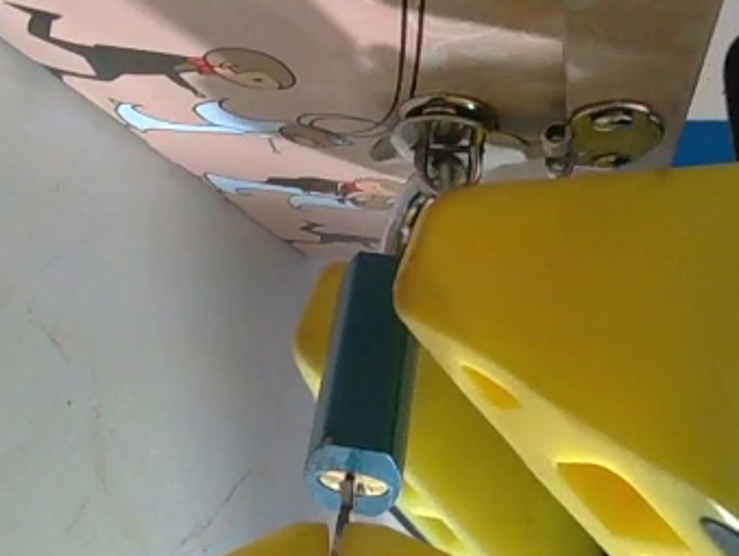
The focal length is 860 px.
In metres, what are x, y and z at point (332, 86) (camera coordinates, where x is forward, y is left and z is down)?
(0.111, 0.005, -0.025)

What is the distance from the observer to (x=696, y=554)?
78 mm

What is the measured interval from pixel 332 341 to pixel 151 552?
0.247 ft

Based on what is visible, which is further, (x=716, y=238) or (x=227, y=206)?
(x=227, y=206)

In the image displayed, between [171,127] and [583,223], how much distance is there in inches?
2.87

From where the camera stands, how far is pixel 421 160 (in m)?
0.12

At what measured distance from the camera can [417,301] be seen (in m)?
0.10

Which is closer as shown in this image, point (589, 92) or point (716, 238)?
point (716, 238)

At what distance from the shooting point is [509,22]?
0.298 feet

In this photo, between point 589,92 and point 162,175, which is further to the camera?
point 162,175

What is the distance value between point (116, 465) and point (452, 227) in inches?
3.04

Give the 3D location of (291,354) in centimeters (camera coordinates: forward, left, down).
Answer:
(22.4, 2.1, 2.0)

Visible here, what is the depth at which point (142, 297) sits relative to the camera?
147mm

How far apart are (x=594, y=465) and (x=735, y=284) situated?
0.85 inches

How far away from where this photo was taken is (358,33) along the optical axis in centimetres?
9.6

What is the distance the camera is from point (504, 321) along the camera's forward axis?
88 mm

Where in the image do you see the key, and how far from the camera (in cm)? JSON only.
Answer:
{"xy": [336, 544], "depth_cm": 8.6}

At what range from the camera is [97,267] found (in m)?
0.13
